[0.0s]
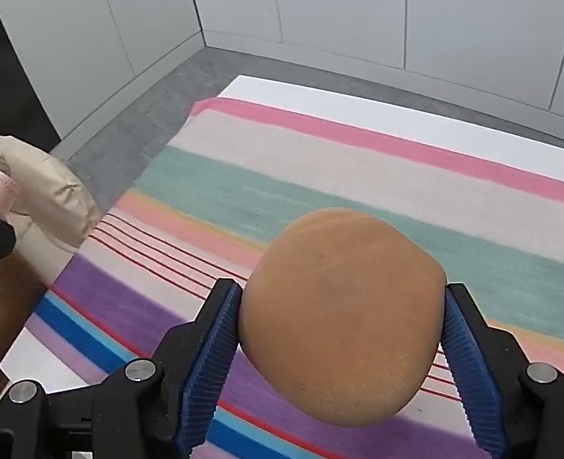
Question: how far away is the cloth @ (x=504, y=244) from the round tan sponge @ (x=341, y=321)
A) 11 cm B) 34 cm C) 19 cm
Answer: B

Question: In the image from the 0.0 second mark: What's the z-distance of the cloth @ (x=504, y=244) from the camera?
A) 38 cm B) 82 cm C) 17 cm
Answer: A

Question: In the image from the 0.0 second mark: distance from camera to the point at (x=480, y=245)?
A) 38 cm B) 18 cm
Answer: A

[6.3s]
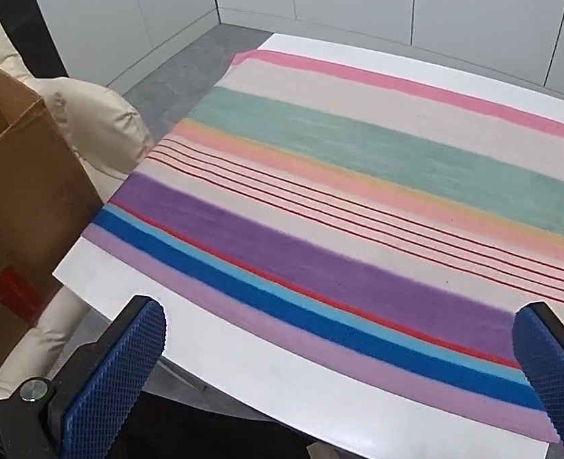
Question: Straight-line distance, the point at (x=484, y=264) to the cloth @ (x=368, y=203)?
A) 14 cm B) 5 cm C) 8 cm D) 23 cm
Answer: A

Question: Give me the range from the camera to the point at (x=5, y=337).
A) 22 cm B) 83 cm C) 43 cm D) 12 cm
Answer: C

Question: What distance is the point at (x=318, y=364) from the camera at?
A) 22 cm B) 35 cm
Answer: B

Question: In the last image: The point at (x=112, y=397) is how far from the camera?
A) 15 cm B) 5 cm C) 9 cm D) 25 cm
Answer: C

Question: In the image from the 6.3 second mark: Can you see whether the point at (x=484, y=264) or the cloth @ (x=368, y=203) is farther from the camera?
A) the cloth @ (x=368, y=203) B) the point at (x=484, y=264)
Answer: A

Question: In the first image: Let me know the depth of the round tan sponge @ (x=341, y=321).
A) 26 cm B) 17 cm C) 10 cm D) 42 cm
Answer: C

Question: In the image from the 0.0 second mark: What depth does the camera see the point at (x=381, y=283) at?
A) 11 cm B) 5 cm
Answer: A

